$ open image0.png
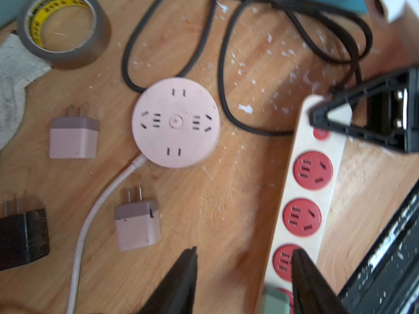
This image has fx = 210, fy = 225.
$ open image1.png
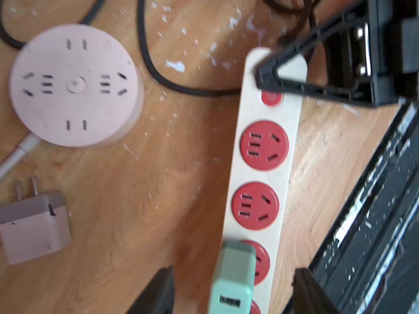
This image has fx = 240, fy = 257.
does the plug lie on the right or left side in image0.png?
Left
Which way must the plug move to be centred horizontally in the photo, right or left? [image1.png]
Right
